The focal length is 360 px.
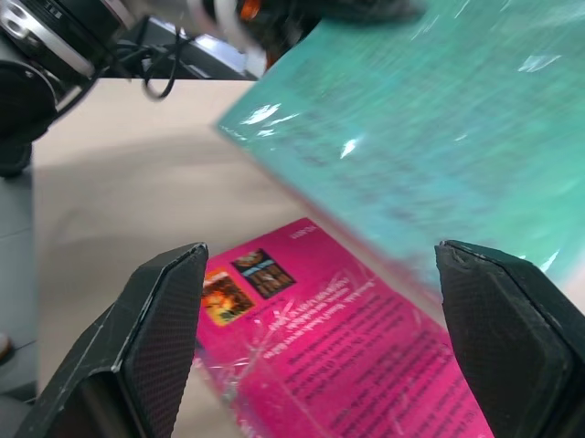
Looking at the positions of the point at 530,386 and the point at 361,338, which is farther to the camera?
the point at 361,338

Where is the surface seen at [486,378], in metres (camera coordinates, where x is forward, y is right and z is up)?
(0.074, 0.041, -0.033)

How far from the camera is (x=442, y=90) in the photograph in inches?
6.41

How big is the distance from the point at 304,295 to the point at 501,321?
19.4 centimetres

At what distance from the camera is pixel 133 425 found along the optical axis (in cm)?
6.1

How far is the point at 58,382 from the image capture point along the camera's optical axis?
0.183 ft

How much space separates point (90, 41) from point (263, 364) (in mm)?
241

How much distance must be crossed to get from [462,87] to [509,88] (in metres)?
0.018

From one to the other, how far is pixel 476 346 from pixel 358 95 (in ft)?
0.434

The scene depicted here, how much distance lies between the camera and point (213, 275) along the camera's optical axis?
257 mm

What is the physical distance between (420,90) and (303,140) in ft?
0.193

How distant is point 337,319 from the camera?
0.247 metres

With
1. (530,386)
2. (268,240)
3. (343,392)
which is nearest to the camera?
(530,386)

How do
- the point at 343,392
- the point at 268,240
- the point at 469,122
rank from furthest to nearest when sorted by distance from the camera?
the point at 268,240
the point at 343,392
the point at 469,122

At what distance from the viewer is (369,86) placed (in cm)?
17.7

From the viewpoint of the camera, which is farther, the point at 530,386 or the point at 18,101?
the point at 18,101

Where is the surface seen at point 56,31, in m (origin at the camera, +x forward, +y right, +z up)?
(0.228, -0.149, 0.120)

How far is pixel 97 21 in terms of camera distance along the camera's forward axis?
9.33 inches

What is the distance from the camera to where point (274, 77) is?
7.71 inches

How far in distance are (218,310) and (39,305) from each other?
0.123 meters

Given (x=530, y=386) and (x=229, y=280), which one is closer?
(x=530, y=386)

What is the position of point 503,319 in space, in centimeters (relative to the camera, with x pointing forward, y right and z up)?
(6.9, 4.1, -2.0)

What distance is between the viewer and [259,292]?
25.2 cm
